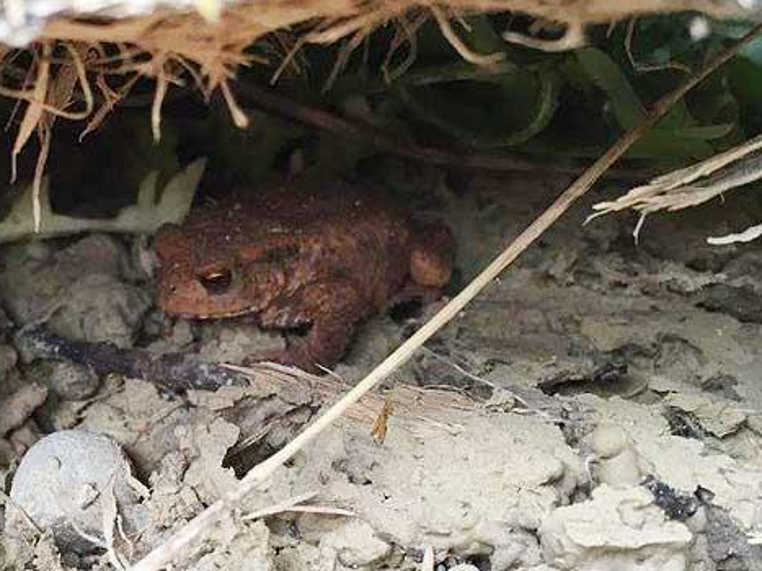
By my estimate, the rock at 74,488 is 269 mm from the camera.
For the toad at 299,261, the width is 42 mm.
The rock at 74,488 has a width of 22 mm.
The depth of the toad at 299,261 is 348 mm.
